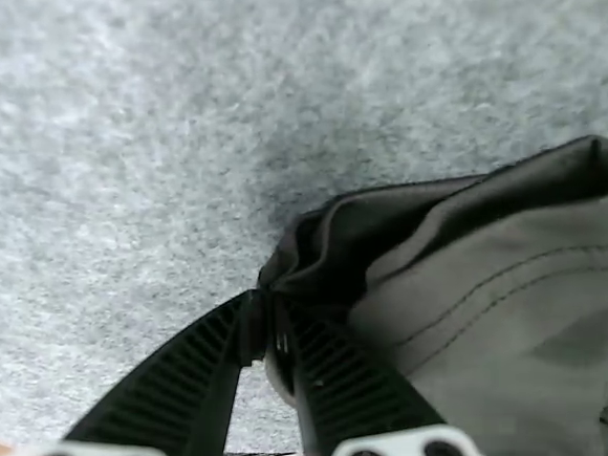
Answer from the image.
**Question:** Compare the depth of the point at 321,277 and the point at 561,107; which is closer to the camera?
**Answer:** point at 561,107

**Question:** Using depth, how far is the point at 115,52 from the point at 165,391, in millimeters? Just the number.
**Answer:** 64

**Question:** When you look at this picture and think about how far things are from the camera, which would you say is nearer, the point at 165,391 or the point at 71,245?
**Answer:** point at 165,391

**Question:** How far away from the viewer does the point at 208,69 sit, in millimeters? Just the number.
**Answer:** 92

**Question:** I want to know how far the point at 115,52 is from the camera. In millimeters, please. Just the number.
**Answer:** 88

